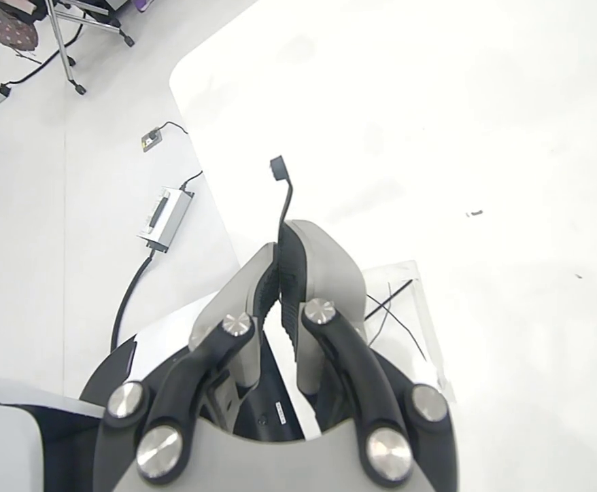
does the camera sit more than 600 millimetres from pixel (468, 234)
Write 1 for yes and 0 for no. 0
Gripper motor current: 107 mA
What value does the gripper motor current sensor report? 107 mA
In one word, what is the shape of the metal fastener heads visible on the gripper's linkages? Round
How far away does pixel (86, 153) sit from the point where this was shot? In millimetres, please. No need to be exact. I'd say 1731 millimetres.
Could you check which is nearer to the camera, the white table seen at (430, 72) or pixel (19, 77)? The white table seen at (430, 72) is in front.
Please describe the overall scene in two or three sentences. A robotic gripper with grey and black fingers holds a thin black strip with a small block-like end above a white table. A clear, shallow container with a few thin dark strips lies on the table to the right of the gripper. On the pale floor to the left are a silver box with cables attached and the legs of a piece of furniture on casters.
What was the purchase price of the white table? The photo cannot show that.
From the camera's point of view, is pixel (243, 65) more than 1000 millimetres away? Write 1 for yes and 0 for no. 0
